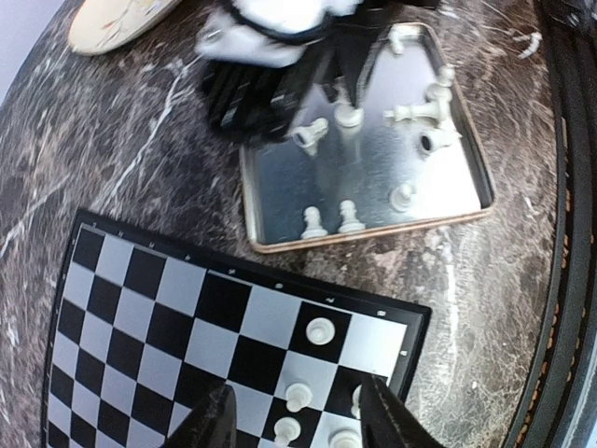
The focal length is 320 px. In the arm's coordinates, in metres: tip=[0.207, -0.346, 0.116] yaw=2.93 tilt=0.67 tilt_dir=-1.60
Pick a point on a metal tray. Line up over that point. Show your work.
Metal tray: pixel (359, 167)
Going straight down, the gripper lands at: (319, 351)
Error right in the image ≈ 0.030 m
Error up in the image ≈ 0.118 m
Image right, in the arm's axes = (cos(yaw), sin(yaw)) = (cos(2.93), sin(2.93)) = (-0.978, 0.210)
Image up, in the arm's axes = (-sin(yaw), cos(yaw)) = (-0.210, -0.978)
Move = error right · image right + error up · image up = 0.030 · (-0.978, 0.210) + 0.118 · (-0.210, -0.978) = (-0.054, -0.109) m
Target = tip + move = (0.207, -0.346) + (-0.054, -0.109) = (0.153, -0.455) m
Distance to move = √((-0.054)² + (-0.109)²) = 0.122 m
Already lined up (within 0.02 m)? 0.122 ≥ 0.02, so no
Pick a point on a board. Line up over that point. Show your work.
Board: pixel (160, 317)
Going straight down, the gripper lands at: (319, 351)
Error right in the image ≈ -0.107 m
Error up in the image ≈ 0.018 m
Image right, in the arm's axes = (cos(yaw), sin(yaw)) = (cos(2.93), sin(2.93)) = (-0.978, 0.210)
Image up, in the arm's axes = (-sin(yaw), cos(yaw)) = (-0.210, -0.978)
Move = error right · image right + error up · image up = -0.107 · (-0.978, 0.210) + 0.018 · (-0.210, -0.978) = (0.101, -0.040) m
Target = tip + move = (0.207, -0.346) + (0.101, -0.040) = (0.308, -0.386) m
Distance to move = √(0.101² + (-0.040)²) = 0.109 m
Already lined up (within 0.02 m)? 0.109 ≥ 0.02, so no
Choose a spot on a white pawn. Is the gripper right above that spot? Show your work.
White pawn: pixel (351, 224)
Going straight down, the gripper lands at: (319, 351)
Error right in the image ≈ 0.020 m
Error up in the image ≈ 0.076 m
Image right, in the arm's axes = (cos(yaw), sin(yaw)) = (cos(2.93), sin(2.93)) = (-0.978, 0.210)
Image up, in the arm's axes = (-sin(yaw), cos(yaw)) = (-0.210, -0.978)
Move = error right · image right + error up · image up = 0.020 · (-0.978, 0.210) + 0.076 · (-0.210, -0.978) = (-0.036, -0.070) m
Target = tip + move = (0.207, -0.346) + (-0.036, -0.070) = (0.171, -0.416) m
Distance to move = √((-0.036)² + (-0.070)²) = 0.079 m
Lined up (within 0.02 m)? 0.079 ≥ 0.02, so no
